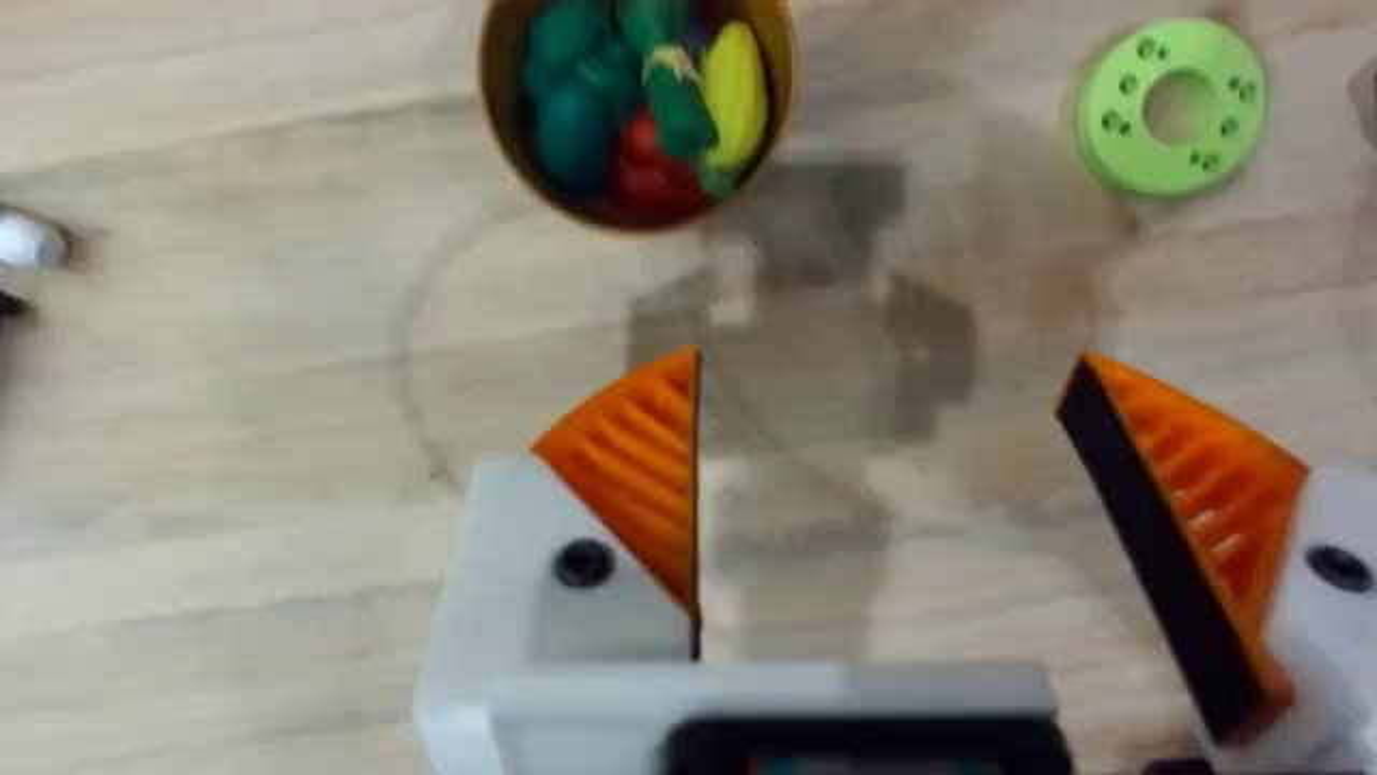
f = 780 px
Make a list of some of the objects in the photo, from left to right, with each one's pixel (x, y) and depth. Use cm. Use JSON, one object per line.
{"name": "green toy vegetable", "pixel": [575, 130], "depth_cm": 37.3}
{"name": "green toy vegetable", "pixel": [609, 67], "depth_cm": 36.7}
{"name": "red toy vegetable", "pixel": [648, 179], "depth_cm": 38.4}
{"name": "green toy vegetable", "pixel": [652, 29], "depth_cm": 35.7}
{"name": "yellow toy vegetable", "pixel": [732, 67], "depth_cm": 35.8}
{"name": "green ring", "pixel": [1115, 143], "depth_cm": 42.4}

